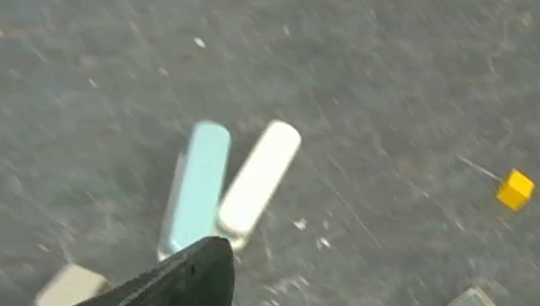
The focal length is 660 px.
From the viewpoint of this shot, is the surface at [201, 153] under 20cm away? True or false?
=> false
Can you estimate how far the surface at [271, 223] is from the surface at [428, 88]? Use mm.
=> approximately 276mm
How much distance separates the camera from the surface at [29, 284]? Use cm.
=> approximately 45.1cm
